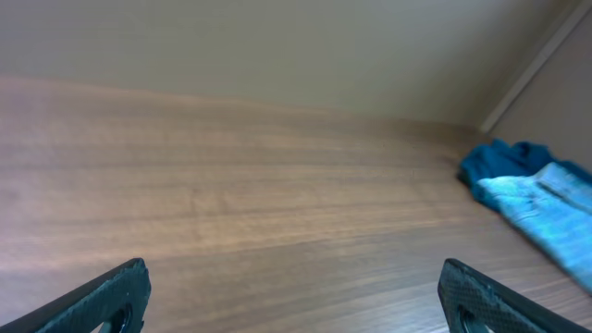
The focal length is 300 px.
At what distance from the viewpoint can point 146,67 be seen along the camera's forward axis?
1.682 ft

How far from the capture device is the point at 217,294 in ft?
0.86

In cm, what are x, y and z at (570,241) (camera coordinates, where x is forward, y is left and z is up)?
(47.1, -43.4, -11.8)

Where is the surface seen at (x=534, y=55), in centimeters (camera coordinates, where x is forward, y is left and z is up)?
(83.6, -66.9, 31.4)

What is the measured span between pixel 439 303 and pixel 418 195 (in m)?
0.21

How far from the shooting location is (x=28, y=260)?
0.24 m

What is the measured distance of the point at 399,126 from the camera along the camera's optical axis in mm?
762

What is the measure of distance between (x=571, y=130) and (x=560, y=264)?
1.676ft

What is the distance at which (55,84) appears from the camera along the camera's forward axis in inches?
18.33

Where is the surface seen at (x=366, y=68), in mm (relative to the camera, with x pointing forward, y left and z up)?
(677, -158, 222)

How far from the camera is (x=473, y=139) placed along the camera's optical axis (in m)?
0.86

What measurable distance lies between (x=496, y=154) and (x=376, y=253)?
18.99 inches

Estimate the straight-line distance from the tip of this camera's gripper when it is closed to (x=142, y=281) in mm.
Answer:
47

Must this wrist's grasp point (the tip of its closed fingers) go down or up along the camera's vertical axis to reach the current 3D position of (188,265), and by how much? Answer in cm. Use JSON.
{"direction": "down", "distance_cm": 5.7}

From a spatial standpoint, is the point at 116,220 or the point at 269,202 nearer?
the point at 116,220

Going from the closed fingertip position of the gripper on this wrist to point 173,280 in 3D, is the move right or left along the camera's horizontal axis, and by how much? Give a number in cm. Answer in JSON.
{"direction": "left", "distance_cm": 10.6}

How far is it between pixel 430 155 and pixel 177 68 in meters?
0.55

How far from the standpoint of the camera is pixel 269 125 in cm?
56.0

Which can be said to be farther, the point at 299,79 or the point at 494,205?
the point at 299,79

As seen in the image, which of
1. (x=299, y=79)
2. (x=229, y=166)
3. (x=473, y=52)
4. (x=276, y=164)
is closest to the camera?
(x=229, y=166)

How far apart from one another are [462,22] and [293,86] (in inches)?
16.86

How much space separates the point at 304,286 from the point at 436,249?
0.682ft

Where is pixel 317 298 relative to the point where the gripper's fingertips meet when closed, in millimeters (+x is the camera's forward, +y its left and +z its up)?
(191, -21, -92)

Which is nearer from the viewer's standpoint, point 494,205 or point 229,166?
point 229,166

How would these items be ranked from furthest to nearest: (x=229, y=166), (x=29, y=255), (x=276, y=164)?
(x=276, y=164), (x=229, y=166), (x=29, y=255)

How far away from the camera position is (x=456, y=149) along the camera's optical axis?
744 mm

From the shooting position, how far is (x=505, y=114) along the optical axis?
36.05 inches
